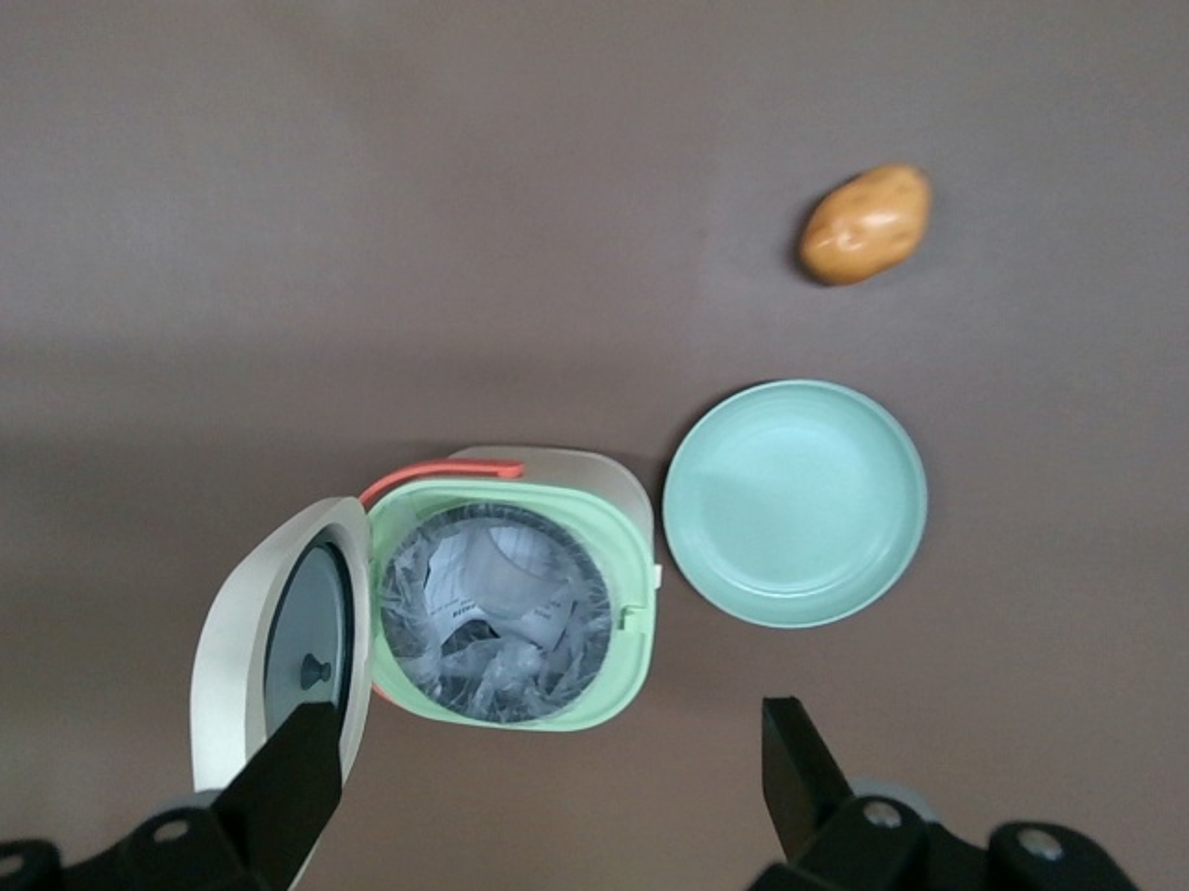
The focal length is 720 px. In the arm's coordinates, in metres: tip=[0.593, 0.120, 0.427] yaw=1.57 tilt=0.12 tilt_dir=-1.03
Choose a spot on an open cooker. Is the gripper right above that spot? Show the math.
Open cooker: pixel (511, 596)
Spot straight below the gripper: (648, 411)
Gap right in the picture ≈ -0.072 m
Gap up in the picture ≈ -0.081 m
Picture right, in the arm's axes = (cos(yaw), sin(yaw)) = (cos(1.57), sin(1.57)) = (0.001, 1.000)
Picture up, in the arm's axes = (-sin(yaw), cos(yaw)) = (-1.000, 0.001)
Move = gap right × picture right + gap up × picture up = -0.072 × (0.001, 1.000) + (-0.081) × (-1.000, 0.001) = (0.081, -0.072) m
Target = tip + move = (0.593, 0.120) + (0.081, -0.072) = (0.674, 0.048) m
Distance to move = √(0.081² + (-0.072)²) = 0.108 m
Lined up (within 0.02 m)? 0.108 ≥ 0.02, so no
